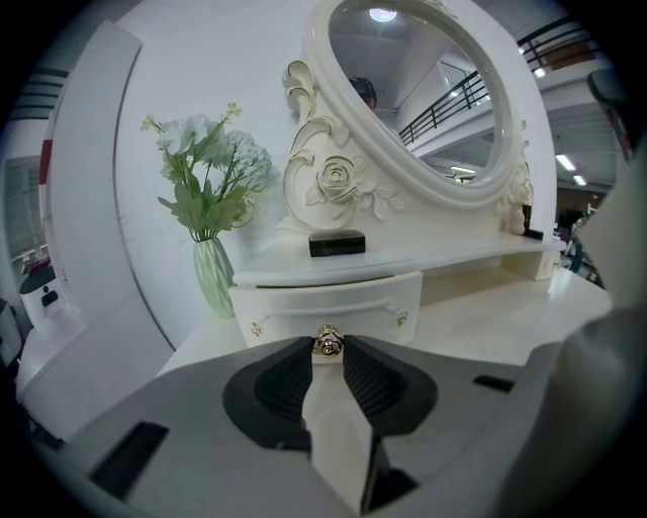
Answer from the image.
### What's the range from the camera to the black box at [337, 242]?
The black box at [337, 242] sits about 16.2 cm away.

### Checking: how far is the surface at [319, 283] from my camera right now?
Approximately 13.2 cm.

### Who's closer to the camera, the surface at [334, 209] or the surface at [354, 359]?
The nearer one is the surface at [354, 359].

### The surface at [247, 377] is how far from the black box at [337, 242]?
Roughly 13.9 cm.

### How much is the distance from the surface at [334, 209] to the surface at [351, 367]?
roughly 21.5 cm

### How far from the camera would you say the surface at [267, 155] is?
Its depth is about 14.1 cm.

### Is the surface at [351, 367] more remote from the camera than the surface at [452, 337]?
no

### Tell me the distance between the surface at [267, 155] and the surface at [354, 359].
Best guess: 20.4 cm.

